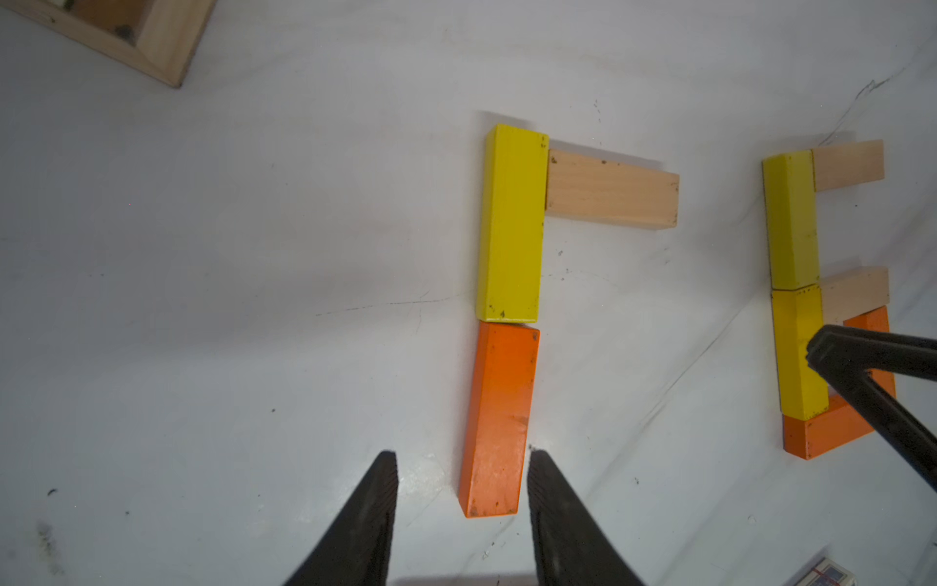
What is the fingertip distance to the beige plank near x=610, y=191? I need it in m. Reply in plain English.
The fingertips are 0.150 m from the beige plank near x=610, y=191.
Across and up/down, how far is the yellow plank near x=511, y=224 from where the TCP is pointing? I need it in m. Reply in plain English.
Shift 0.023 m to the right and 0.041 m up.
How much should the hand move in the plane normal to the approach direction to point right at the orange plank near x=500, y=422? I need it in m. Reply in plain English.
In the end effector's frame, pointing the fingers straight at the orange plank near x=500, y=422 calls for a shift of 0.018 m to the right and 0.041 m down.
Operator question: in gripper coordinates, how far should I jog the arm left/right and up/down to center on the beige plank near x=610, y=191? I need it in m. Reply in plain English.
To line the gripper up with the beige plank near x=610, y=191 in its own frame, it should move 0.078 m to the right and 0.051 m up.
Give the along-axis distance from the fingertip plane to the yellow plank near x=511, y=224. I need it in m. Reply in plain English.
0.091 m ahead.
